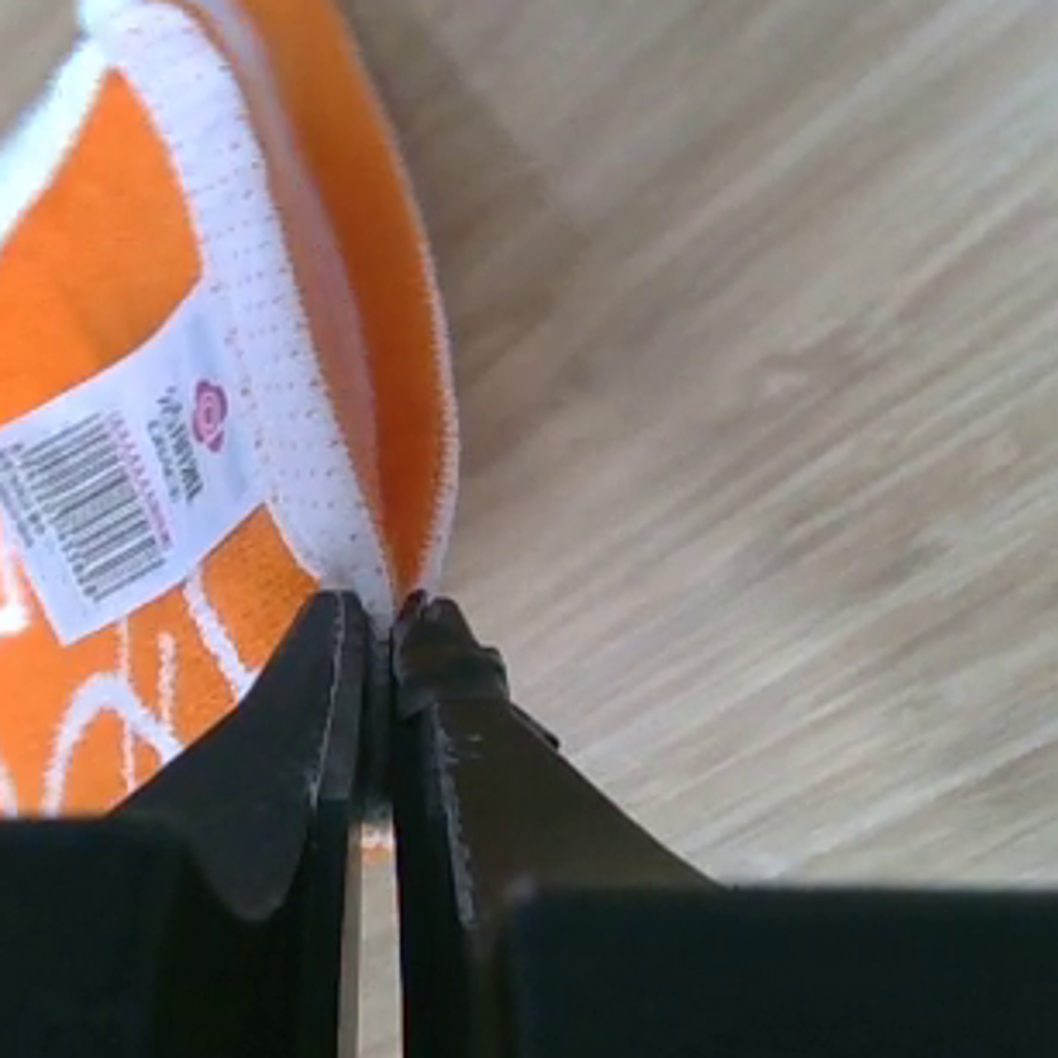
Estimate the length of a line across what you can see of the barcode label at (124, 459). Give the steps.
Real span ~ 3.6 cm
Opposite edges: (75, 386), (195, 564)
Span in pixels = sqrt((195 - 75)**2 + (564 - 386)**2) = 215 px
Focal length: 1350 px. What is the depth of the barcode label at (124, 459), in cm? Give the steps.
Distance from the camera = focal length * real span / span in pixels = 1350 * 3.6 / 215 = 22.6 cm
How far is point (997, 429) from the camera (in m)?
0.188
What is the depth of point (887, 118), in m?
0.177
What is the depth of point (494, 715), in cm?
10.6
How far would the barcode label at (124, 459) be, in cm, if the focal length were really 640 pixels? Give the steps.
Distance from the camera = focal length * real span / span in pixels = 640 * 3.6 / 215 = 10.7 cm
